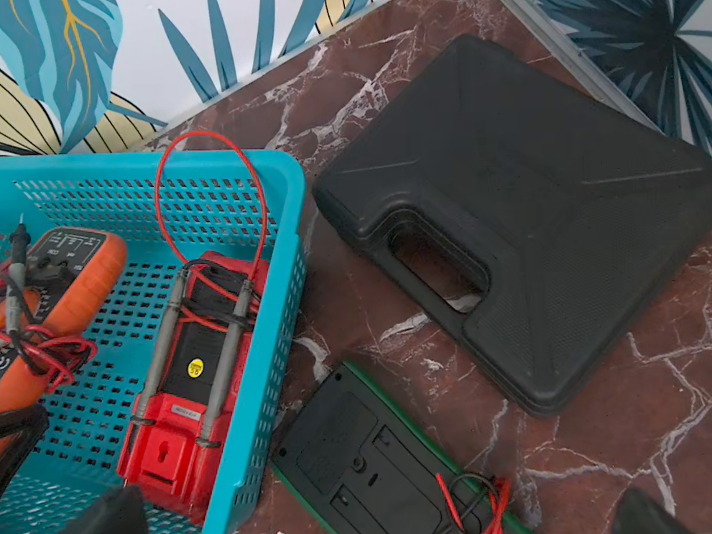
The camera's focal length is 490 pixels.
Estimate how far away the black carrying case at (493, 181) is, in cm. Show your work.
Real size: about 22.6 cm
Edges: (395, 100), (644, 306)
Apparent size = sqrt((644 - 395)^2 + (306 - 100)^2) = 323 px
Depth = focal length * real size / apparent size = 490 * 22.6 / 323 = 34.3 cm
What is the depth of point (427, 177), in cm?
35.5
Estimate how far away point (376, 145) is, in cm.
38.1
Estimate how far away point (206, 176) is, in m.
0.374
